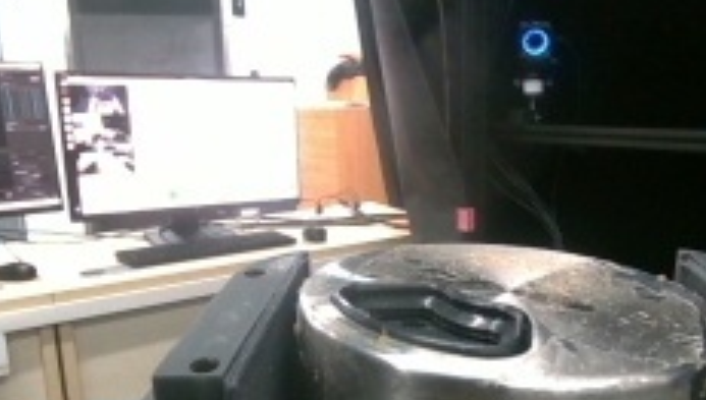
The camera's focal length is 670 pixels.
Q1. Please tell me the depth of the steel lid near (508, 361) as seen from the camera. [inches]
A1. Maybe 2.7 inches.

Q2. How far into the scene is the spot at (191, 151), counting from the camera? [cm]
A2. 184.5 centimeters or so.

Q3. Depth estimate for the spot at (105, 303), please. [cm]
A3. That's 146.9 centimeters.

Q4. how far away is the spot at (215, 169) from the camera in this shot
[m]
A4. Close to 1.877 meters.

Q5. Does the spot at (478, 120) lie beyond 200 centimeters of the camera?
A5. no

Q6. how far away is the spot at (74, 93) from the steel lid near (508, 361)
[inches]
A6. I'd say 70.6 inches.

